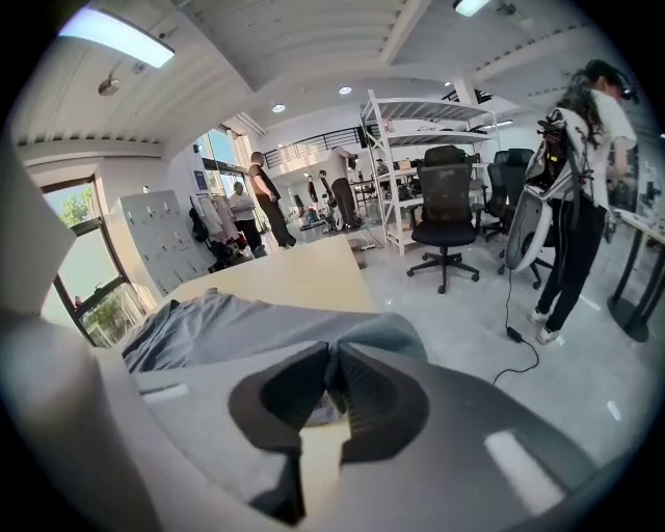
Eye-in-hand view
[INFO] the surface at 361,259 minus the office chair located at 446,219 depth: 0.7 meters
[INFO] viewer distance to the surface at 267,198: 2.1 meters
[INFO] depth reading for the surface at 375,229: 2.5 meters
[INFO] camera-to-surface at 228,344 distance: 0.2 meters
